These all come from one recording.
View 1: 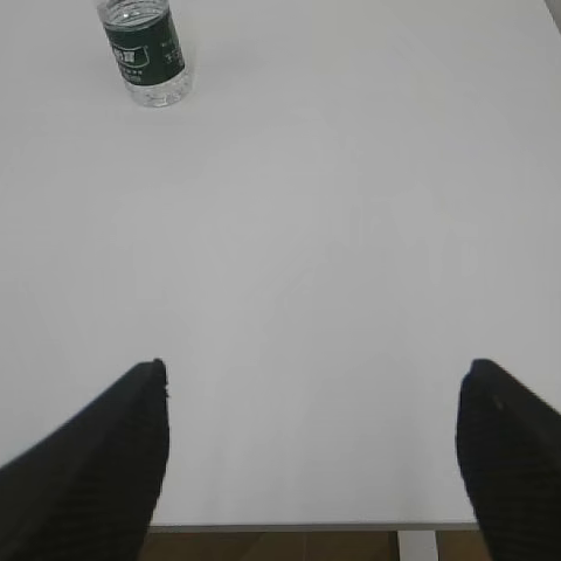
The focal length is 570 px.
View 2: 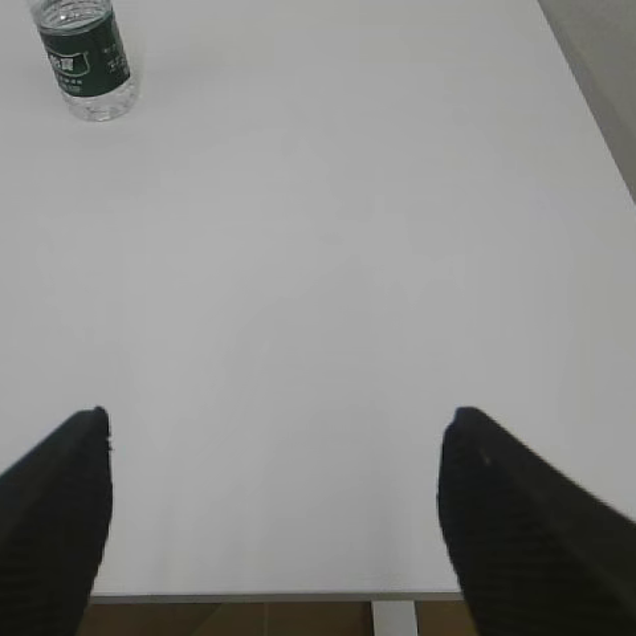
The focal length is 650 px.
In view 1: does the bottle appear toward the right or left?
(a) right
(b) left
b
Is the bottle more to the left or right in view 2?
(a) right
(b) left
b
